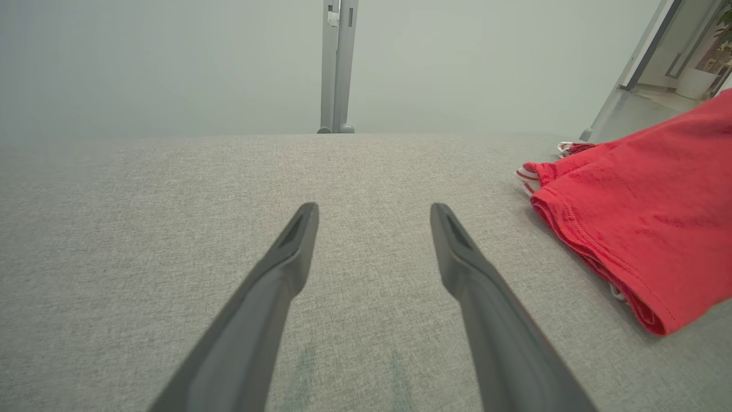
1. Which of point (395, 341) and point (279, 123) is the camera farther from? Tell me briefly.
Of the two, point (395, 341) and point (279, 123), the farther is point (279, 123).
2. I'd like to know the distance between point (395, 341) and point (279, 123). No need to be exact. Tell me briefly.
In the real scene, point (395, 341) and point (279, 123) are separated by 24 inches, point to point.
3. What depth does the camera see point (431, 15) at? No need to be exact. Tell me briefly.
In this image, the depth of point (431, 15) is roughly 24 inches.
4. nearer the camera? point (88, 294) or point (452, 198)
Tell me briefly.
Looking at point (88, 294) and point (452, 198), what sits nearer the lens is point (88, 294).
